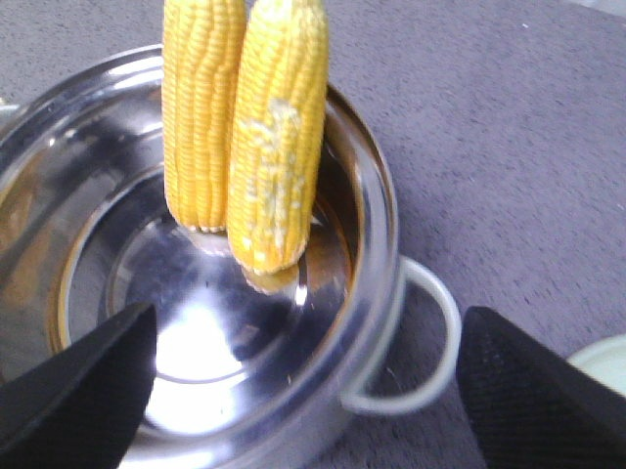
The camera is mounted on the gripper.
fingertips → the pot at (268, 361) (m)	0.190
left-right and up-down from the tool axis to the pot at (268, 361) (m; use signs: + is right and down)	[-0.026, 0.118]
